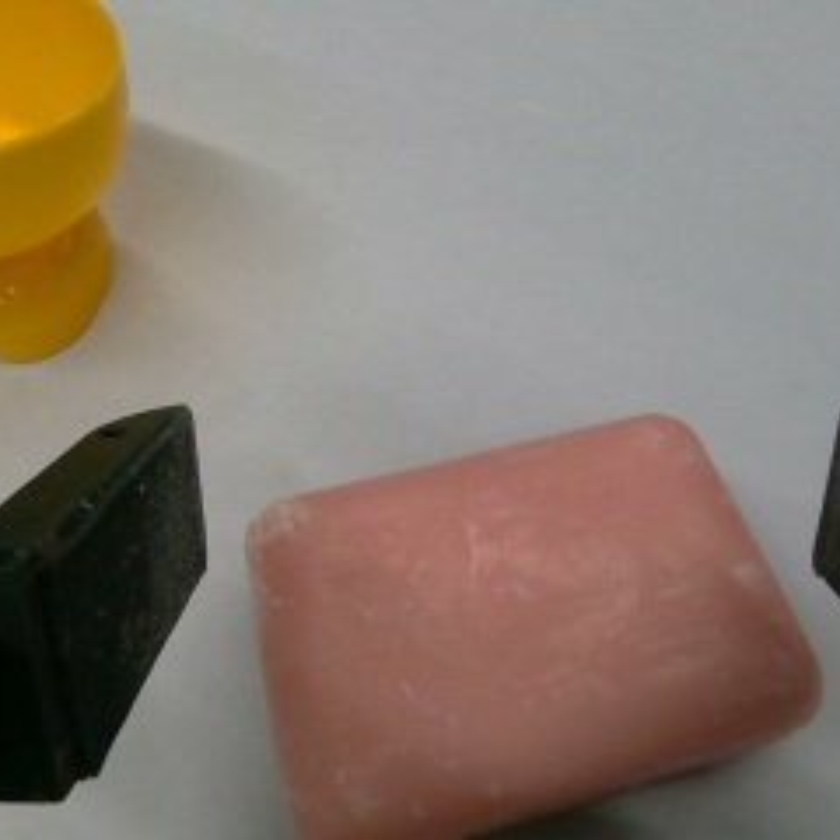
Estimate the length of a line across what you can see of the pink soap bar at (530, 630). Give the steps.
True size ≈ 7.4 cm
Edge pixels: (267, 692), (771, 574)
Apparent size = √((771 − 267)² + (692 − 574)²) = 518 px
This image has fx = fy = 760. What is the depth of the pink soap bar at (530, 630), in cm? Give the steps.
Distance from the camera = focal length × true size / apparent size = 760 × 7.4 / 518 = 10.9 cm
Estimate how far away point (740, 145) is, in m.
0.209
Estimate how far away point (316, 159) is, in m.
0.204
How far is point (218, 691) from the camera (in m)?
0.130
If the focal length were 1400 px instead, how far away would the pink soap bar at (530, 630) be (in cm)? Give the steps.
Distance from the camera = focal length × true size / apparent size = 1400 × 7.4 / 518 = 20.0 cm
